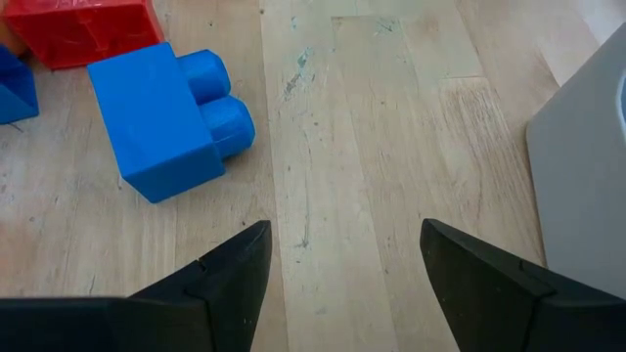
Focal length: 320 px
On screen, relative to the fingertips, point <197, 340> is lower.
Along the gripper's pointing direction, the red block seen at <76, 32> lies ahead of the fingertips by 83 millimetres.
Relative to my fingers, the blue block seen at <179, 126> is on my left.
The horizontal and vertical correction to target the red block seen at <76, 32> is 135 millimetres left and 69 millimetres up.
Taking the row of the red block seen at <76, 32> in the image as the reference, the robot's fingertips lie below it.
